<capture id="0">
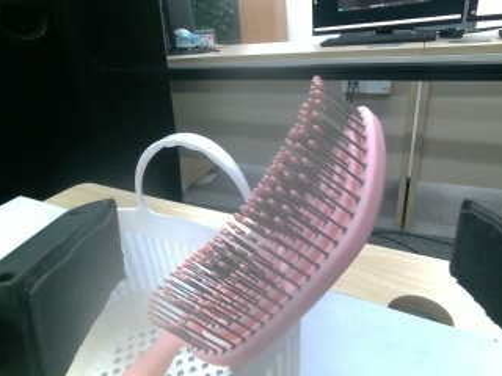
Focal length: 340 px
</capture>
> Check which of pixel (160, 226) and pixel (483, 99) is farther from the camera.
pixel (483, 99)
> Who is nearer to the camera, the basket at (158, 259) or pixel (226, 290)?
pixel (226, 290)
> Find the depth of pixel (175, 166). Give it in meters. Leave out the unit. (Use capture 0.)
1.415
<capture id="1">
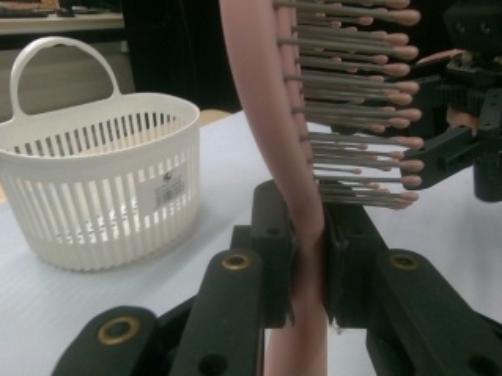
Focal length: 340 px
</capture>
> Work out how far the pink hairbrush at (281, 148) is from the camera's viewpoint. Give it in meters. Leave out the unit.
0.073
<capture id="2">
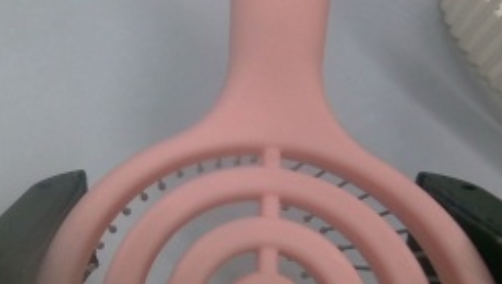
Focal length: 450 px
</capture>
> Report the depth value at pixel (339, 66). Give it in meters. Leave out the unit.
0.208
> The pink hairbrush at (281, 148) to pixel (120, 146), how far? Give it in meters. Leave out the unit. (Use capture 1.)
0.304
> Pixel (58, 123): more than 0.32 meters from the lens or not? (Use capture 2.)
Nope.
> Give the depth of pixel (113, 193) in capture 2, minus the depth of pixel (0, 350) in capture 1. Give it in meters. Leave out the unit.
-0.138
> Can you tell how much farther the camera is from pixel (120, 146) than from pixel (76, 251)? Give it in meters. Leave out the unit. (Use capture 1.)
0.089
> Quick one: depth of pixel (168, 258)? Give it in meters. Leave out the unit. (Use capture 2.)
0.162
